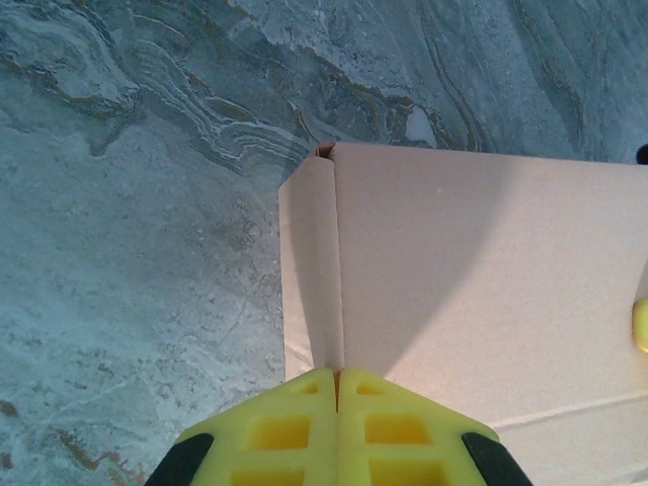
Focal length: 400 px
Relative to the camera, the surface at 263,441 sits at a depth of 7.1 cm.
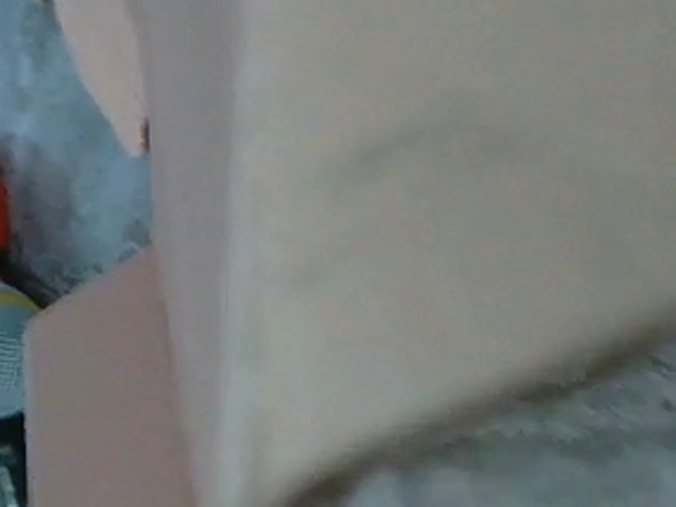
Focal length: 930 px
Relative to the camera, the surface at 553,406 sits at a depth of 16.3 cm.
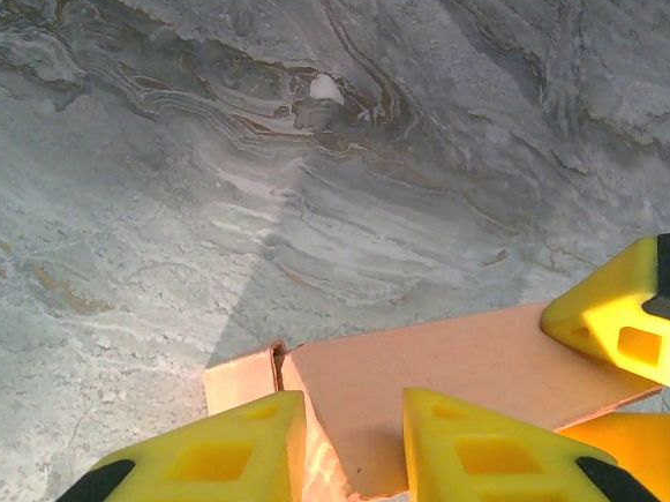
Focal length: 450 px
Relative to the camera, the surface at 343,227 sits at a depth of 24.4 cm.
